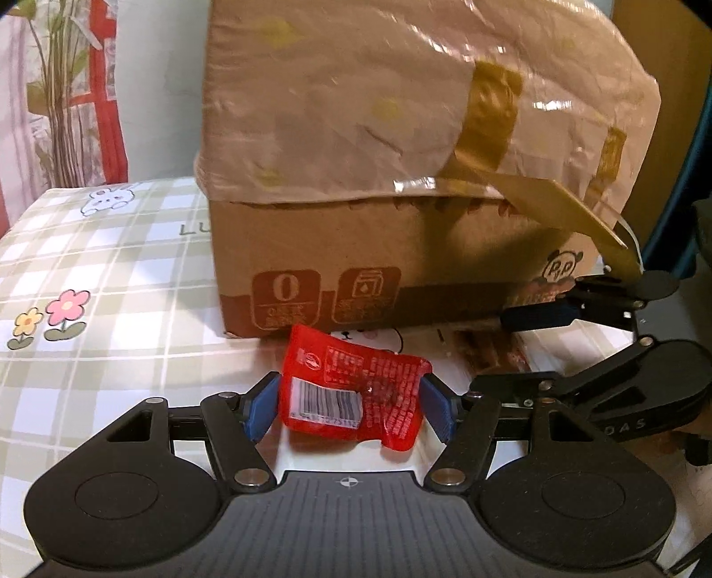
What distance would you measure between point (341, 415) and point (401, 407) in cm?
2.9

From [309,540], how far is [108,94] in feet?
2.50

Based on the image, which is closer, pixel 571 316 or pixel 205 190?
pixel 205 190

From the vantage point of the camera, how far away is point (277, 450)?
143mm

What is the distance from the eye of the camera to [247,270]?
15.4 cm

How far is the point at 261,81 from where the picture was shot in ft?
0.32

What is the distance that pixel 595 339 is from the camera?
0.767ft

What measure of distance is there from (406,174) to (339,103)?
0.04 metres

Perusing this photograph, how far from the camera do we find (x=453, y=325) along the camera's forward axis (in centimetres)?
22.1

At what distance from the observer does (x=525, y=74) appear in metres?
0.11

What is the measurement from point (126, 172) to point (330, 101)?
70.8cm

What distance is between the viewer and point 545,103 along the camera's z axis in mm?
119

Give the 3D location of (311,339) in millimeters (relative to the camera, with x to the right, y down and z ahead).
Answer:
(-18, 19, 164)

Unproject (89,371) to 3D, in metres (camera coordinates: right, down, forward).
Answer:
(-0.153, 0.041, 0.150)

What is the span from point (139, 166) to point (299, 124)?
1.05m

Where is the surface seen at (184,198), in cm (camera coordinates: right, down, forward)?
(-17.3, -10.9, 31.1)

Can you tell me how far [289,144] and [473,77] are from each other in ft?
0.27

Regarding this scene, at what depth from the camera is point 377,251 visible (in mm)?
163

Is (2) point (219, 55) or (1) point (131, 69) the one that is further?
(1) point (131, 69)

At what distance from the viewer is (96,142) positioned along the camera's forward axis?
0.44m

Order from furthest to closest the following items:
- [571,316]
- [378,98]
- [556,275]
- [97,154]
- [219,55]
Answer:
1. [97,154]
2. [556,275]
3. [571,316]
4. [378,98]
5. [219,55]

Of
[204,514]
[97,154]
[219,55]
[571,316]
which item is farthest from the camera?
[97,154]

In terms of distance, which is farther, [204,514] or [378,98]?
[378,98]
